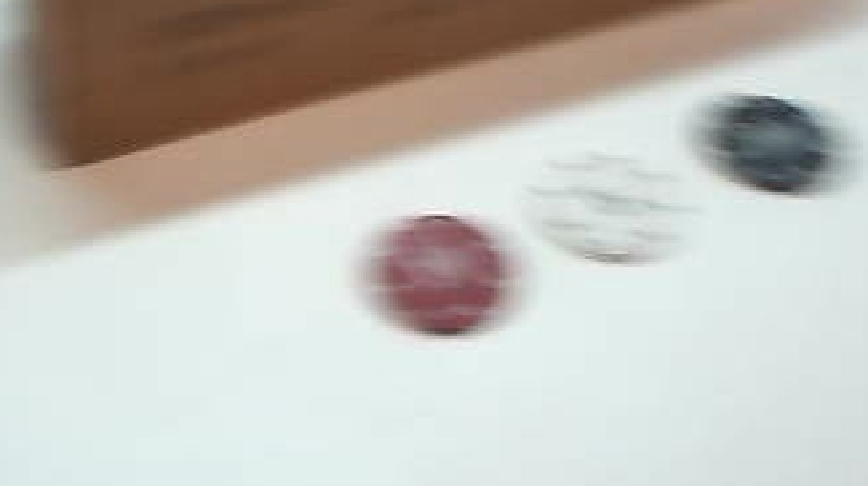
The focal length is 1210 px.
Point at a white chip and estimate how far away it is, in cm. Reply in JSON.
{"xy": [607, 209], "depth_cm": 33.4}
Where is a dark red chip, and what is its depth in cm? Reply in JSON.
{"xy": [442, 265], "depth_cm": 31.8}
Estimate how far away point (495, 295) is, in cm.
31.2
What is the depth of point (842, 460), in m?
0.28
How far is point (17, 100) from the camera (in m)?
0.36
